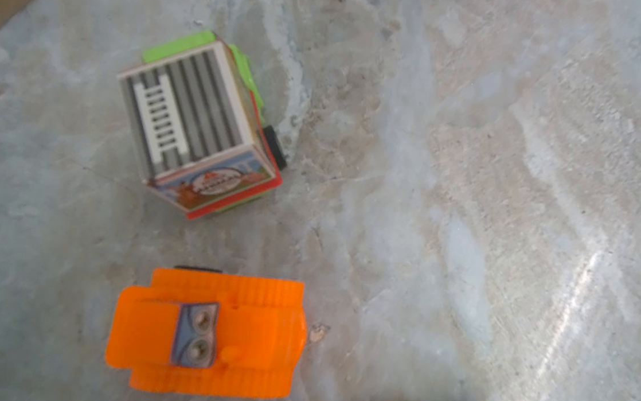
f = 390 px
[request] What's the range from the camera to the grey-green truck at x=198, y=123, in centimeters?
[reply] 9.9 centimeters.
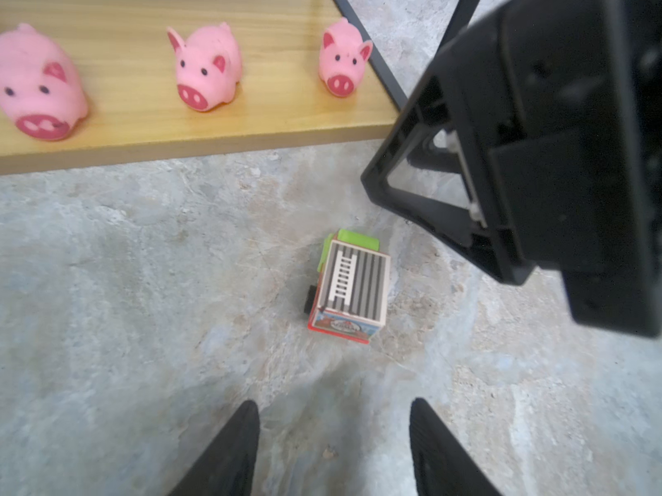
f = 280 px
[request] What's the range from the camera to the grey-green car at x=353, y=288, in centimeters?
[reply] 10.5 centimeters.
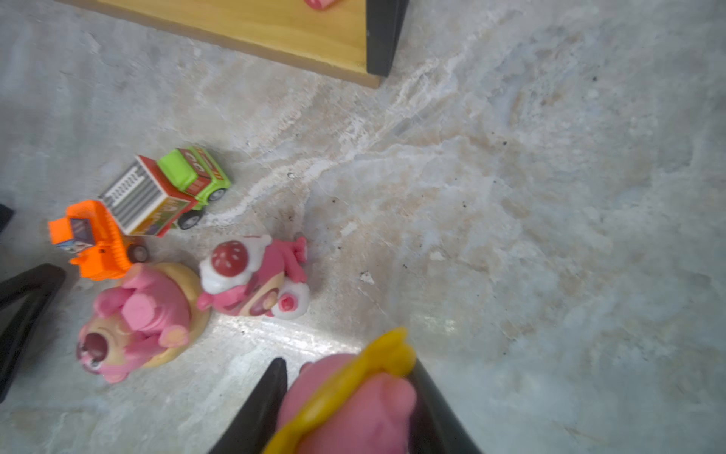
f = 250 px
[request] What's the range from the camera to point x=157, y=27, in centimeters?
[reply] 16.4 centimeters.
